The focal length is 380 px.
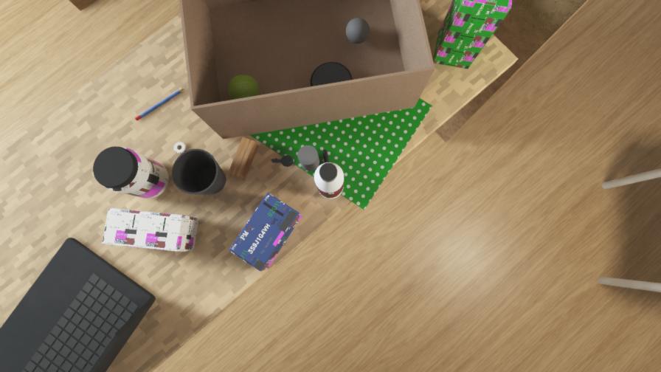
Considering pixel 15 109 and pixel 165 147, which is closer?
pixel 165 147

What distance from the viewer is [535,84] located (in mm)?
1617

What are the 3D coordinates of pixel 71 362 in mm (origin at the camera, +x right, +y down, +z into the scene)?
(-483, 329, 705)

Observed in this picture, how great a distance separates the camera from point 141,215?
677 millimetres

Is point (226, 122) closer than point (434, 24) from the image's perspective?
Yes

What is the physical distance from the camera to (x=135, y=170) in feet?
2.12

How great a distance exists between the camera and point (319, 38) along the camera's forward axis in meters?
0.81

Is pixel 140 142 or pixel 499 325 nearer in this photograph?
pixel 140 142

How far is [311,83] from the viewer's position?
2.477ft

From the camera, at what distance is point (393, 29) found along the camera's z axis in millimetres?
806

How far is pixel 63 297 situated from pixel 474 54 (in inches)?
36.20

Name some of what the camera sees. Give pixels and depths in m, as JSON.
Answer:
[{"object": "box", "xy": [265, 232], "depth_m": 0.673}, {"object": "block", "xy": [243, 159], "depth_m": 0.734}, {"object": "key", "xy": [284, 160], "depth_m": 0.765}, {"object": "ball", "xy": [358, 30], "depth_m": 0.742}]

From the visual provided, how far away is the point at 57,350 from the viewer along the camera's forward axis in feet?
2.32

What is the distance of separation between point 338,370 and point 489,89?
113.4cm

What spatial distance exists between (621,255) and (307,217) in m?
1.42

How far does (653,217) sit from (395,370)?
1.20 meters

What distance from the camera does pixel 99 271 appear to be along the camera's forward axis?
0.73m

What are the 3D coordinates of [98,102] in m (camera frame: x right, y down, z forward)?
(-0.491, -0.177, 0.800)
